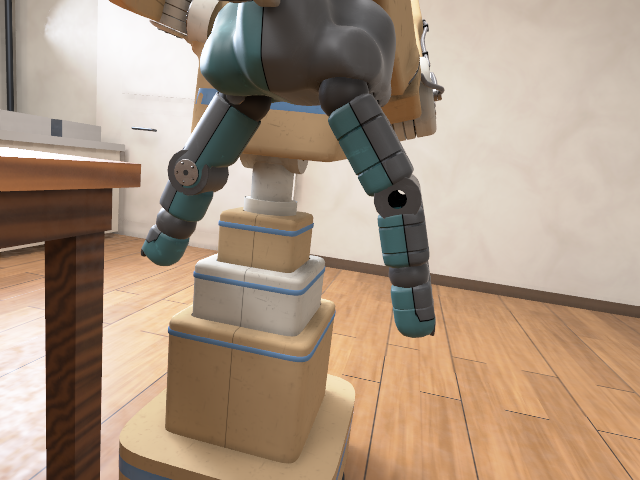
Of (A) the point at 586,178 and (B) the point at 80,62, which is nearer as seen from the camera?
(A) the point at 586,178

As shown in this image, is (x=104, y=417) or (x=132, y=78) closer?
(x=104, y=417)

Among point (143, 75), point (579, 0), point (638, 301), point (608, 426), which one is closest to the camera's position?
point (608, 426)

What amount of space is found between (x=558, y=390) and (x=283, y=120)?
172.0cm

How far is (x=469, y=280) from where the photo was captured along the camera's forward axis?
128.43 inches

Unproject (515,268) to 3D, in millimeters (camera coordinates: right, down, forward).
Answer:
(1538, 224, 3175)

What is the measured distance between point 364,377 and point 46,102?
4.091 m

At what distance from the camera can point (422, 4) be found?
10.011 ft

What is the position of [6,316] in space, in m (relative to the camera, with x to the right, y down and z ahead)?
(-1.455, 0.355, 1.873)

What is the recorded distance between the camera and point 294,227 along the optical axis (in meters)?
0.873

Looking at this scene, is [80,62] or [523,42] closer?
[523,42]

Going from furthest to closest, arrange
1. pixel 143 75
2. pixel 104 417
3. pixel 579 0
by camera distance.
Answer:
pixel 143 75
pixel 579 0
pixel 104 417

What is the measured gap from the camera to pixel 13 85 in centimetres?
387.6

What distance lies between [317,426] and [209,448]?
26.6cm

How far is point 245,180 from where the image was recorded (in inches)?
137.73

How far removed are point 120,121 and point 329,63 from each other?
160.30 inches

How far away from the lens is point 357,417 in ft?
4.605

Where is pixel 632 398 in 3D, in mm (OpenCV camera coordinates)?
(1367, 693, 1765)

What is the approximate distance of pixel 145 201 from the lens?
3.750 m

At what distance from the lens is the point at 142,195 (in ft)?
12.297

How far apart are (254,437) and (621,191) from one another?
3.207 meters

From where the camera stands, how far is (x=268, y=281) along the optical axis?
2.815ft

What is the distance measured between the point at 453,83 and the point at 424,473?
2.770 meters
